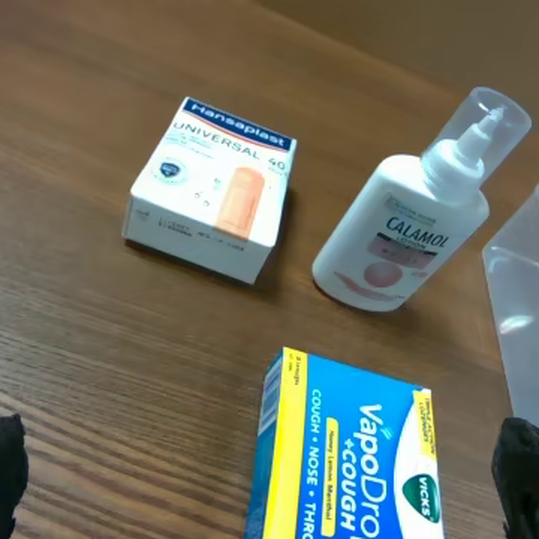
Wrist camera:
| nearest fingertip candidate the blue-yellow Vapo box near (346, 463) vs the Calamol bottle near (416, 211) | blue-yellow Vapo box |
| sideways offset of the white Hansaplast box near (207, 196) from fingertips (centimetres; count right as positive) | -3.0 |
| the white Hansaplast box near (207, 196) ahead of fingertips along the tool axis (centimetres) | 18.3 |
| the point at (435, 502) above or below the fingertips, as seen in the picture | below |
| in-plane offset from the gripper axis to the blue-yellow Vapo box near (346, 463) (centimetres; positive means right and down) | 3.6, 9.0 |
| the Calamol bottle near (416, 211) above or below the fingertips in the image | above |
